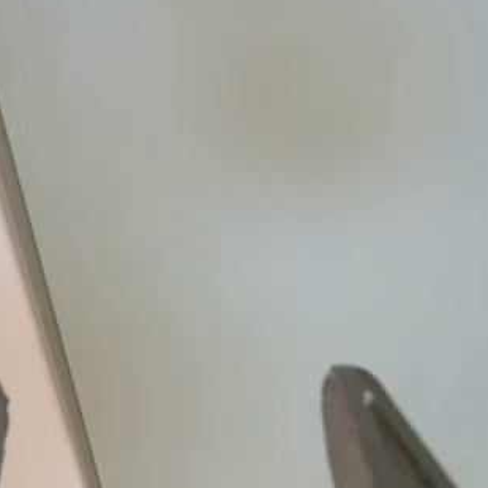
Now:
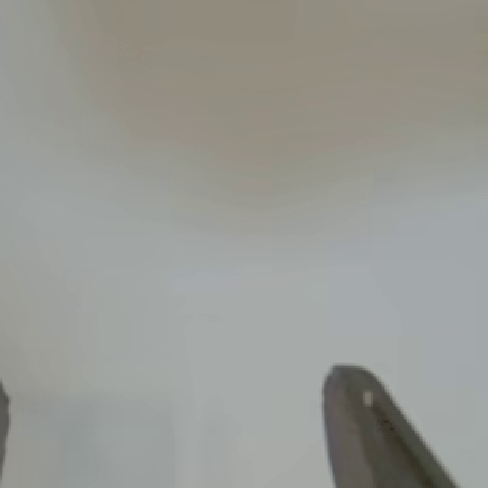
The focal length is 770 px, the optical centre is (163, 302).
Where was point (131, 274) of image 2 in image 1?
[237, 293]
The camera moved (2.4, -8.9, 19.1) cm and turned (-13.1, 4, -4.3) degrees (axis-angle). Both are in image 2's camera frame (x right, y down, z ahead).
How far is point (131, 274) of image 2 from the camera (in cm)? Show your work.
In image 1: (237, 293)
Lens distortion: small
Without the rotation = (237, 293) rotated by (13.1, -4, 4.3) degrees = (191, 118)
Disparity in y = 118 - 274 = -156 px
Pixels from centre = 118 - 302 = -184 px
Depth = (focal length * move down - pixels from centre * move ahead) / disparity = (770 * (-8.9) - (-184) * 19.1) / (-156) = (-6853 - (-3514.4)) / (-156) = -3338.6 / (-156) = 21.4 cm
